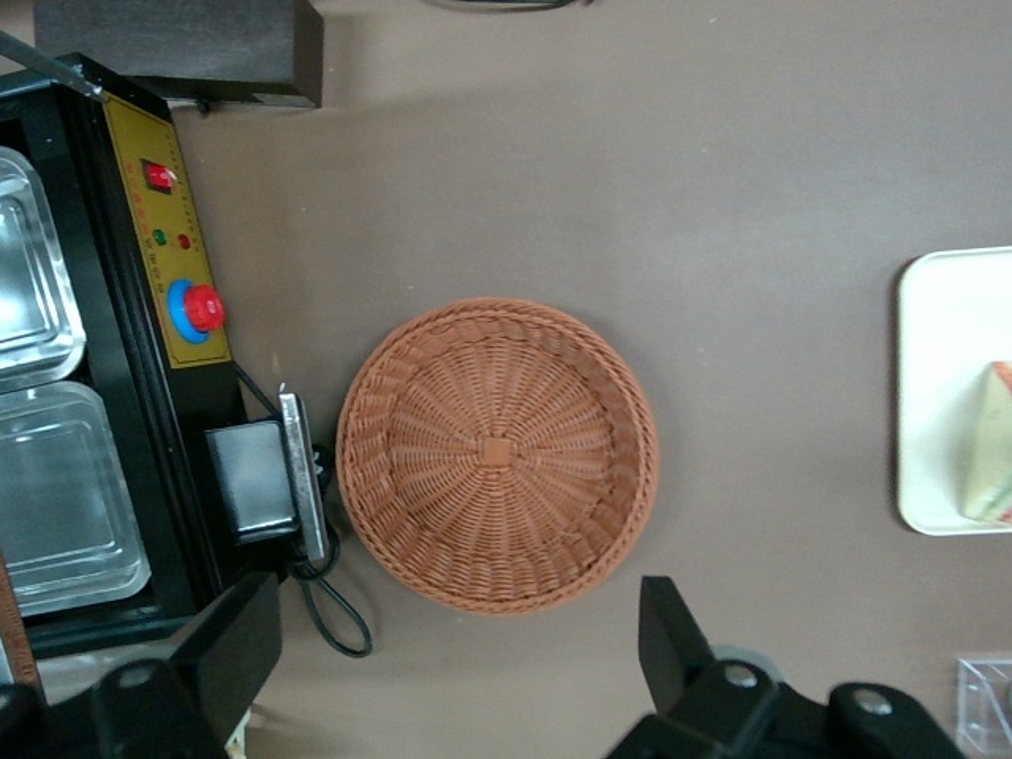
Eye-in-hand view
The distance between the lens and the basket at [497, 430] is 590 mm.
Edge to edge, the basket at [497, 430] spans 290 mm.
